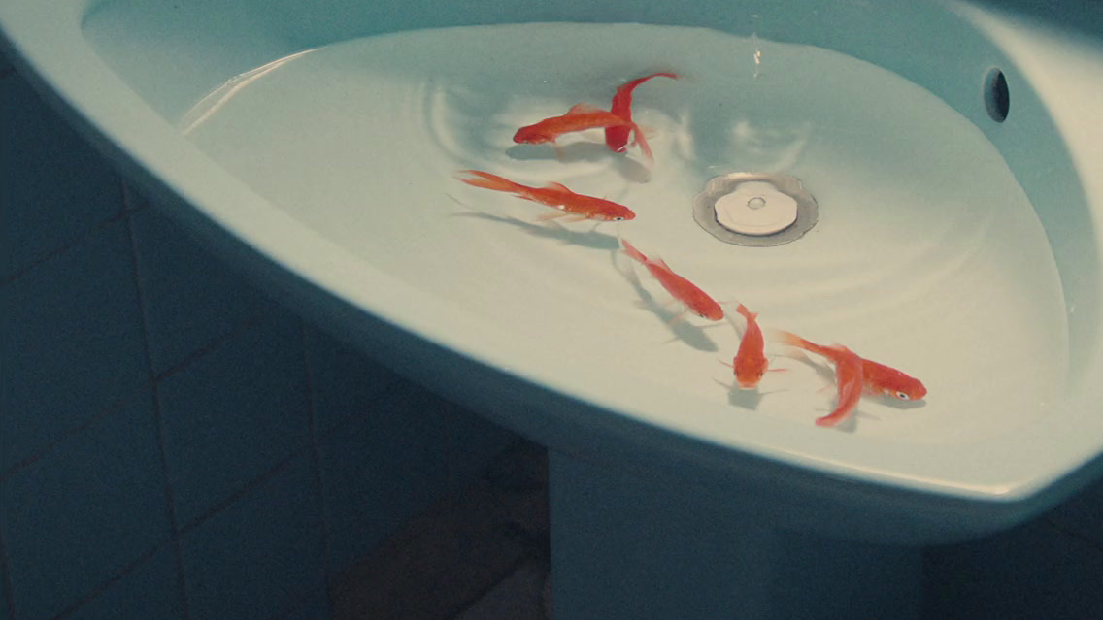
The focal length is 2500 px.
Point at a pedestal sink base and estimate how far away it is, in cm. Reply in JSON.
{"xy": [707, 557], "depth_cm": 129.9}
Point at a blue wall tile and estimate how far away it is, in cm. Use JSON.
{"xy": [232, 416], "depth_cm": 152.8}
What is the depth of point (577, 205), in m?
1.26
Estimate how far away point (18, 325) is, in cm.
136.2
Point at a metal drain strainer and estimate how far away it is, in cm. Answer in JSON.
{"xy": [755, 209], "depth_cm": 129.4}
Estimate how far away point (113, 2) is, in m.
1.27
